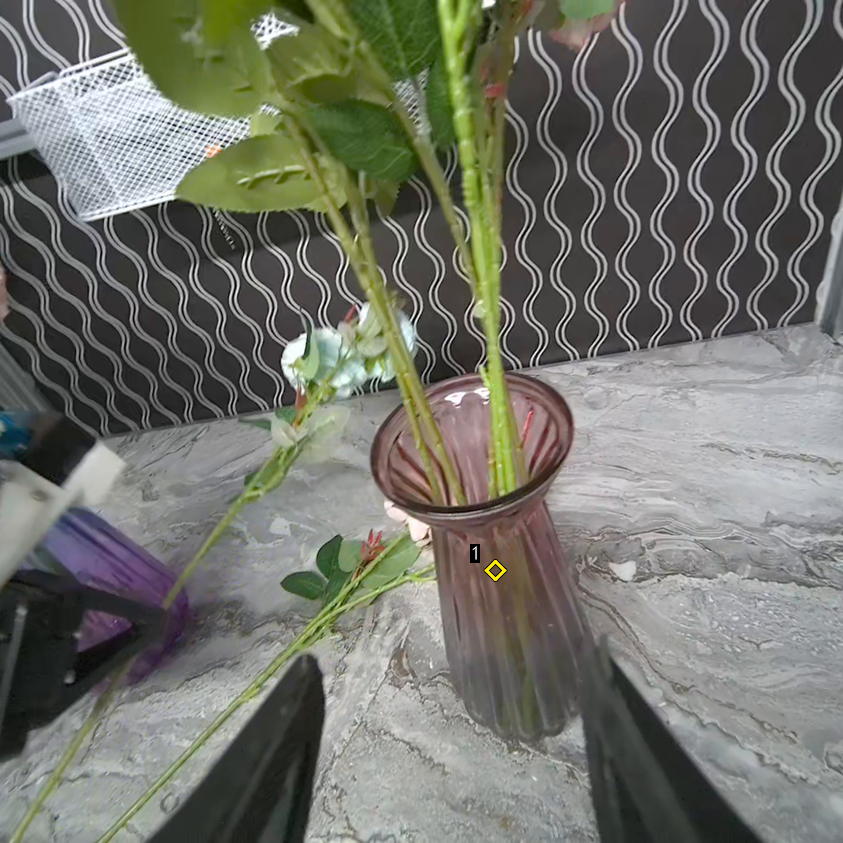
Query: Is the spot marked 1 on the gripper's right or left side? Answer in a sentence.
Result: To grasp the spot marked 1, the jaws have to slide right.
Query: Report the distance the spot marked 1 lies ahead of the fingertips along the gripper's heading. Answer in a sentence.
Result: Depth-wise, along the approach, the spot marked 1 lies in front of the fingers by 11.0 cm.
